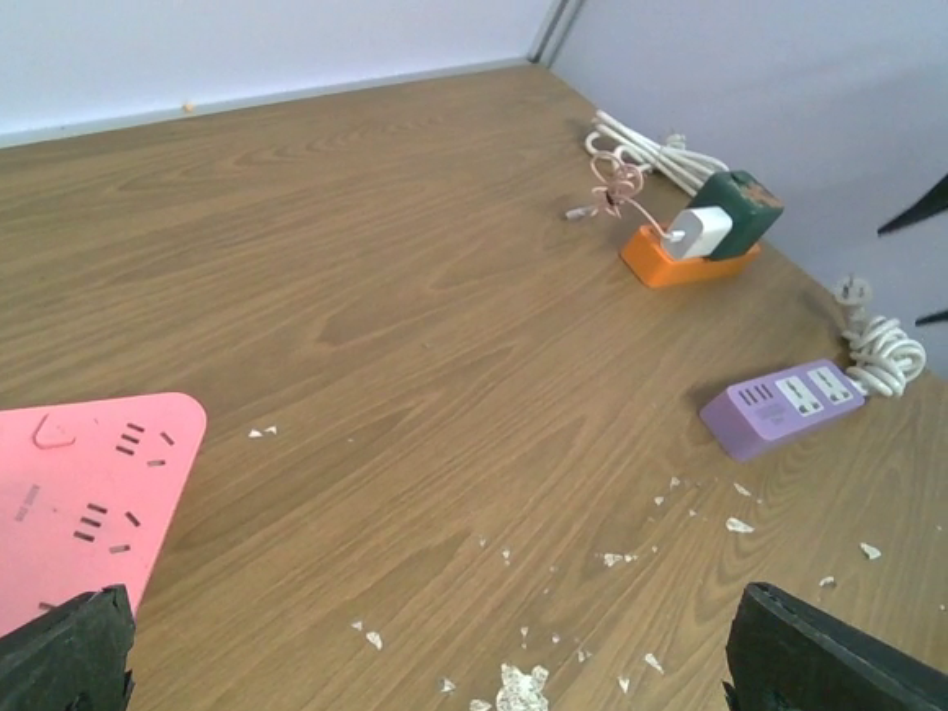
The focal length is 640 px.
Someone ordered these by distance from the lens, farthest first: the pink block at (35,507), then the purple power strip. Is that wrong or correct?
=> wrong
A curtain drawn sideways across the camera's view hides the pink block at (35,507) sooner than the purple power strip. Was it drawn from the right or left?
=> left
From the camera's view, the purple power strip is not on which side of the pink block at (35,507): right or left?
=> left
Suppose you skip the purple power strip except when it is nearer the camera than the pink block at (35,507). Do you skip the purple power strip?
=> yes
